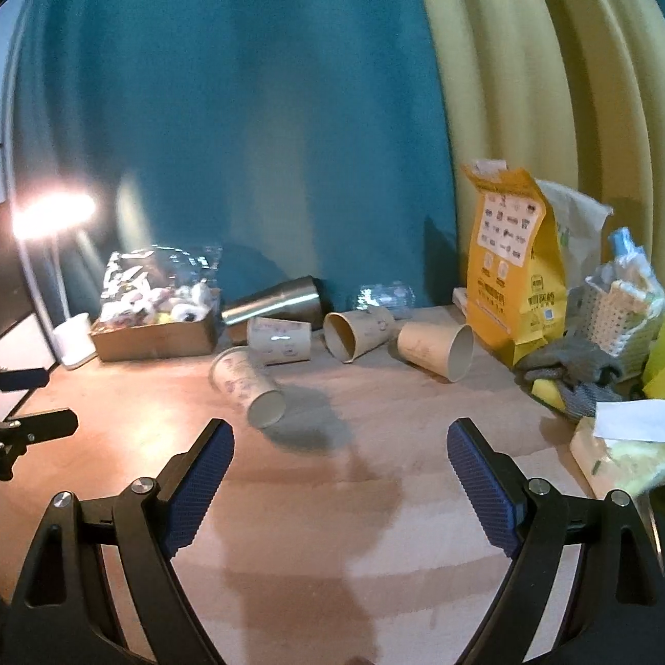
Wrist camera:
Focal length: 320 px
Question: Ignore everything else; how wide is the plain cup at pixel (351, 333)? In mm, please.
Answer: 59 millimeters

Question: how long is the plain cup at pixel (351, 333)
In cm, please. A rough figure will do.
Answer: 10 centimeters

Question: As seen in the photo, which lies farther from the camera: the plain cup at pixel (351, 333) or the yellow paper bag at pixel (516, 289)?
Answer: the plain cup

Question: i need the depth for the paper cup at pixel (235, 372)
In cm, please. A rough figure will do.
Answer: 33 centimeters

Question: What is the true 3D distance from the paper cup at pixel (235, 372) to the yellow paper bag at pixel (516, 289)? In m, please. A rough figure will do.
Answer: 0.34 meters

